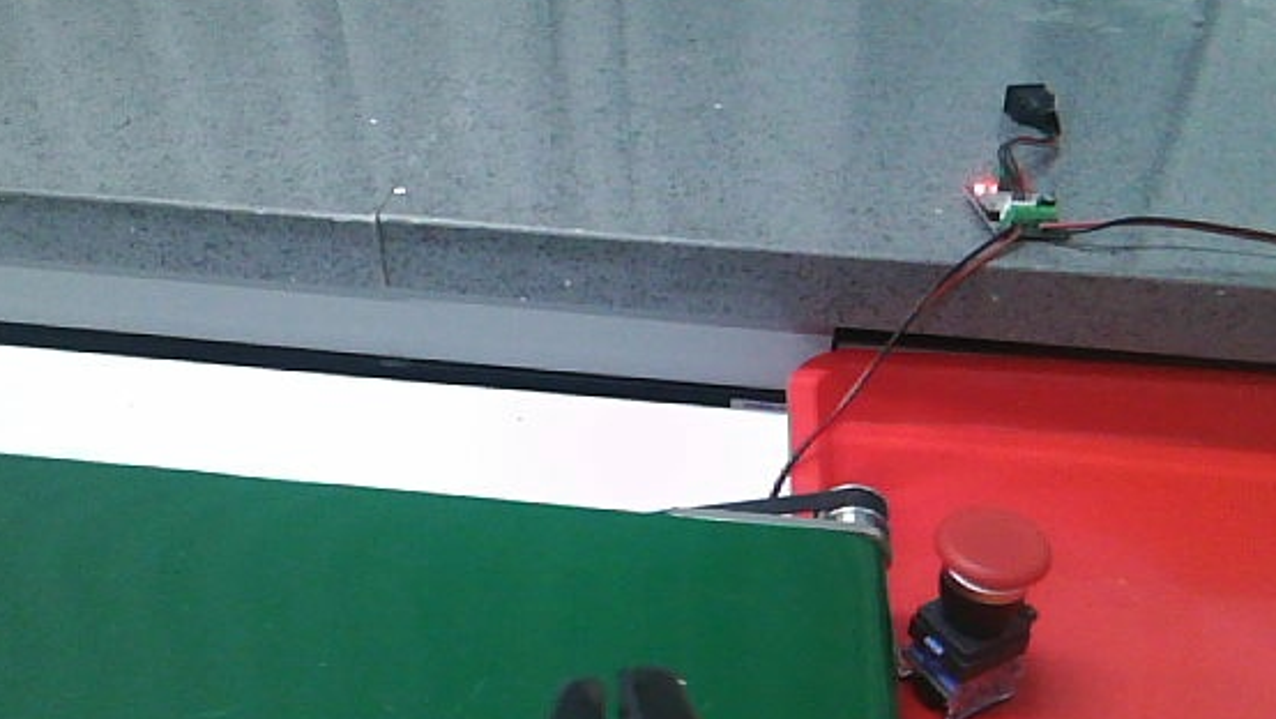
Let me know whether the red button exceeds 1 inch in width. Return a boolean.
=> True
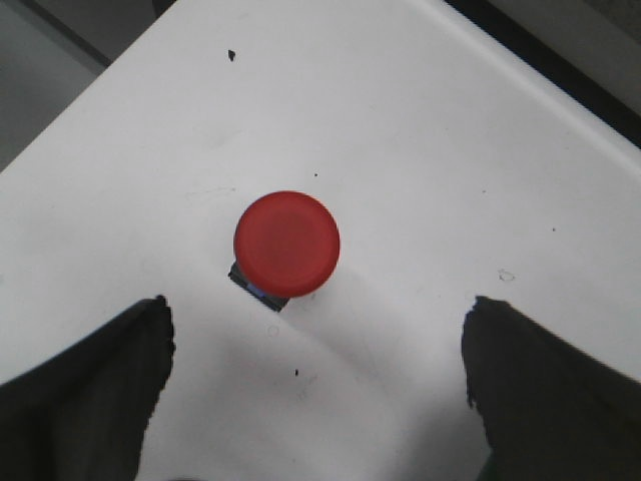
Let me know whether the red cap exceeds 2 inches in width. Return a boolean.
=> False
